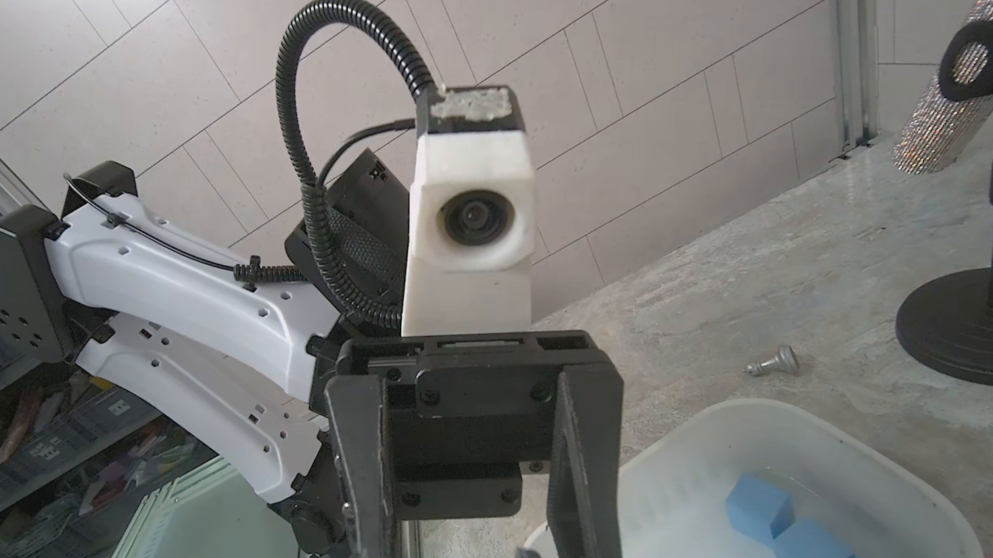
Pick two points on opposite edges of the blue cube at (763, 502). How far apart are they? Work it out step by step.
Real size: about 3.9 cm
Edges: (746, 535), (773, 485)
Size in the image = sqrt((773 - 746)^2 + (535 - 485)^2) = 57 px
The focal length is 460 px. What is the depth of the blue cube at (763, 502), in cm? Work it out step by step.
Distance = focal length * real size / size in the image = 460 * 3.9 / 57 = 31.5 cm
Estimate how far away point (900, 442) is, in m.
0.340
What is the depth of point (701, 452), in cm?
37.1
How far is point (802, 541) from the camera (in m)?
0.297
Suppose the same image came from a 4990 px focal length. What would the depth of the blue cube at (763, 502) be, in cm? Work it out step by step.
Distance = focal length * real size / size in the image = 4990 * 3.9 / 57 = 341.4 cm
